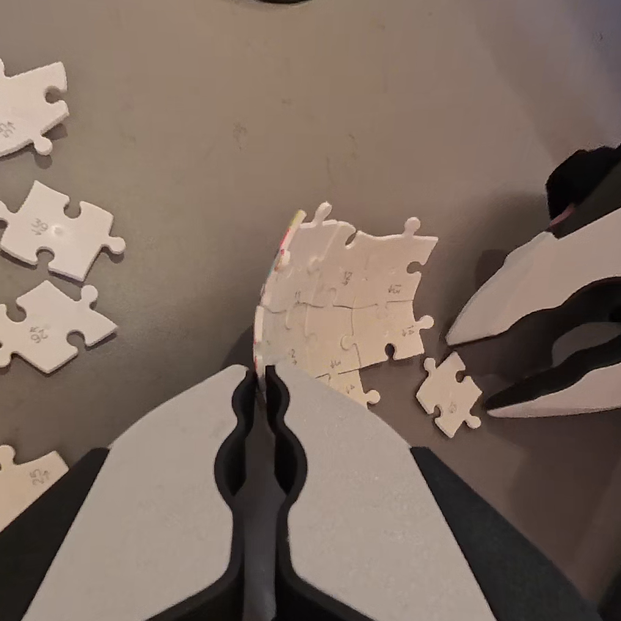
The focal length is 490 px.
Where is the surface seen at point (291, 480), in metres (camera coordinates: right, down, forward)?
(-0.004, 0.035, 0.095)

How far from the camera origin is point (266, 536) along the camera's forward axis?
167 mm

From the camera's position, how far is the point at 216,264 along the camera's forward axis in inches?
7.52

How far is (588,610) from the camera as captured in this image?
64mm

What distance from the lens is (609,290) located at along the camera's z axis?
291 millimetres

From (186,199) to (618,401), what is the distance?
0.189 m

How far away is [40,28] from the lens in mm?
187

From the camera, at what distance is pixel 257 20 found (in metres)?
0.233

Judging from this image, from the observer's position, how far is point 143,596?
59 mm

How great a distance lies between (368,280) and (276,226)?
0.044 metres

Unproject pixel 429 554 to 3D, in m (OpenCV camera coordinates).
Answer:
(0.018, 0.037, 0.070)

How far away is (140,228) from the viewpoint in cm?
18.1

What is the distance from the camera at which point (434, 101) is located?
0.270m

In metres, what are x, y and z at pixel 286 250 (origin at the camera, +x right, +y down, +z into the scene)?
(-0.008, -0.016, 0.153)
